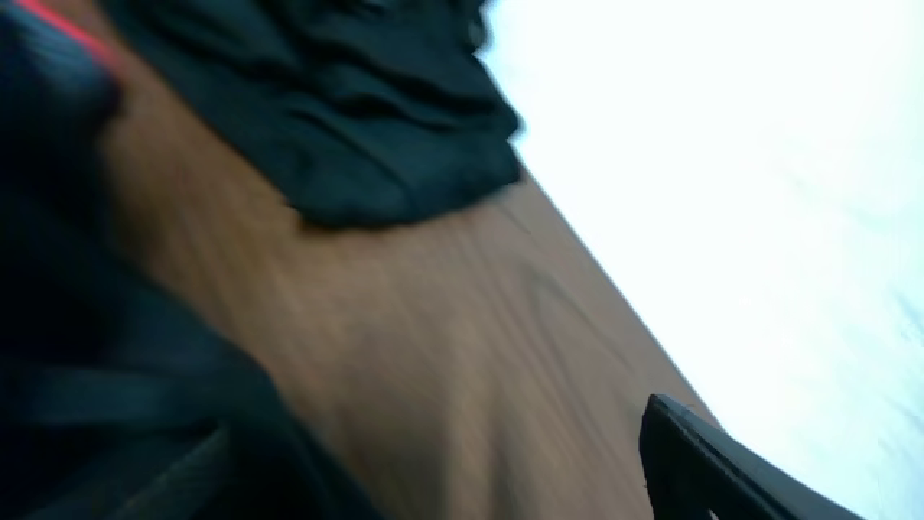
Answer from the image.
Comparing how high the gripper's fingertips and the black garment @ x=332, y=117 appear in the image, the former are lower.
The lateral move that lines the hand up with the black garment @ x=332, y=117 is 6.0 cm left.
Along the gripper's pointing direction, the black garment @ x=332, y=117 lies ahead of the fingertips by 15.7 cm.
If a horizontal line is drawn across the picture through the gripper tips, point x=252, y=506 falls below it.
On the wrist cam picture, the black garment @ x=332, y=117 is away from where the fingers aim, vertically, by 4.0 cm up.
